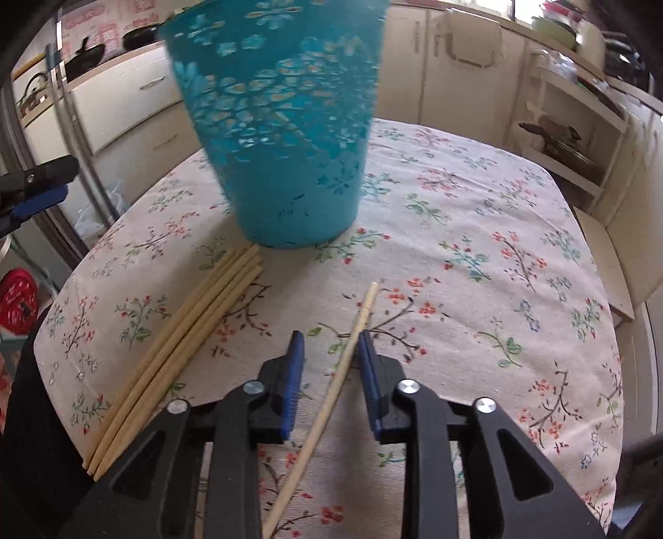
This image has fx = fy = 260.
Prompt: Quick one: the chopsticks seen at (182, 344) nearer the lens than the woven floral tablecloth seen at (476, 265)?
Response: yep

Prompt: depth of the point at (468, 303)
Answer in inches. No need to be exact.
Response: About 5 inches.

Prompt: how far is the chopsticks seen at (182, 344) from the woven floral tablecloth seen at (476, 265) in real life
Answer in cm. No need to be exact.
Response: I get 20 centimetres.

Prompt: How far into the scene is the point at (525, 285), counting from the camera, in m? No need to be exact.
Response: I'd estimate 0.14 metres.

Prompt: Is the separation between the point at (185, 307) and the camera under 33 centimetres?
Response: yep

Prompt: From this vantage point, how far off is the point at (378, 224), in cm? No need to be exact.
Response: That's 19 centimetres.

